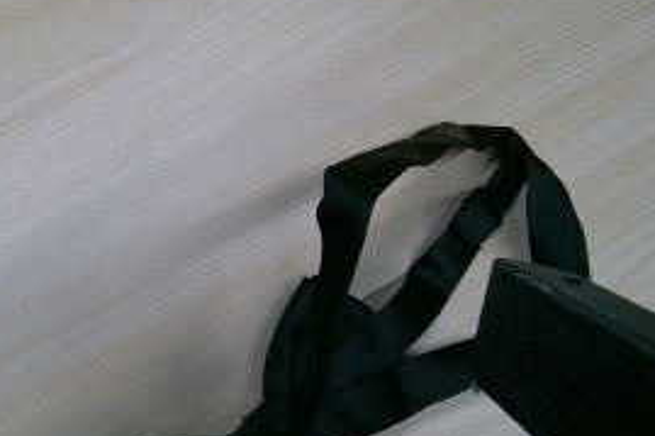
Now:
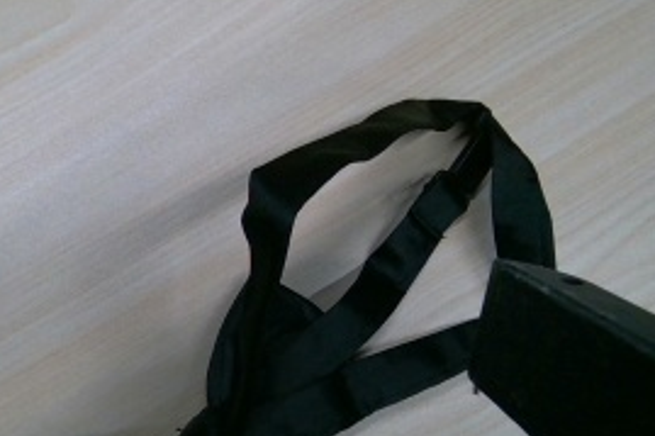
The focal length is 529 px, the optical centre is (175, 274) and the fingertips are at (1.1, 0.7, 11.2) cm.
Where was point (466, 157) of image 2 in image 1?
[500, 175]
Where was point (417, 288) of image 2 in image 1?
[458, 295]
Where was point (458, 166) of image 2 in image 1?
[494, 184]
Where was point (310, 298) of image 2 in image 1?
[362, 299]
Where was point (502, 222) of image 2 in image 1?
[537, 235]
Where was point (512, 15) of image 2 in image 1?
[534, 55]
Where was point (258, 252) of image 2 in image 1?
[329, 246]
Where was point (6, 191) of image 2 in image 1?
[71, 194]
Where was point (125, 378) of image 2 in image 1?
[184, 373]
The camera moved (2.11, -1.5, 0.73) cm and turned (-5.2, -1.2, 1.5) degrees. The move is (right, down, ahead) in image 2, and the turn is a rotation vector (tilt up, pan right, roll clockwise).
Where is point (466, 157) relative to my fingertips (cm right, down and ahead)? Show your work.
Same point in image 1: (500, 175)
Lens distortion: small
Corrected for the turn = (500, 175) rotated by (5.2, 1.2, -1.5) degrees = (520, 114)
Shift in x = 520 - 466 = 54 px
Pixels from centre = 520 - 175 = 345 px
Depth = (focal length * move right - pixels from centre * move ahead) / shift = (529 * 2.11 - 345 * 0.73) / 54 = (1116.19 - 251.85) / 54 = 864.34 / 54 = 16.0 cm
Right of the camera = (x - centre x) * depth / focal length = (466 - 175) * 16.0 / 529 = 8.8 cm
Down from the camera = (y - centre y) * depth / focal length = (157 - 274) * 16.0 / 529 = -3.5 cm
From the fingertips = (right, down, depth) - fingertips = (8.8, -3.5, 16.0) - (1.1, 0.7, 11.2) = (7.7, -4.2, 4.8) cm
If I closed now, would that point be between the fingertips? no
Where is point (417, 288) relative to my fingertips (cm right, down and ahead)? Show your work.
Same point in image 1: (458, 295)
Lens distortion: small
Corrected for the turn = (458, 295) rotated by (5.2, 1.2, -1.5) degrees = (473, 239)
Shift in x = 473 - 417 = 56 px
Pixels from centre = 473 - 175 = 298 px
Depth = (focal length * move right - pixels from centre * move ahead) / shift = (529 * 2.11 - 298 * 0.73) / 56 = (1116.19 - 217.54) / 56 = 898.65 / 56 = 16.0 cm
Right of the camera = (x - centre x) * depth / focal length = (417 - 175) * 16.0 / 529 = 7.3 cm
Down from the camera = (y - centre y) * depth / focal length = (288 - 274) * 16.0 / 529 = 0.4 cm
From the fingertips = (right, down, depth) - fingertips = (7.3, 0.4, 16.0) - (1.1, 0.7, 11.2) = (6.2, -0.3, 4.8) cm
If I closed now, would that point be between the fingertips? no
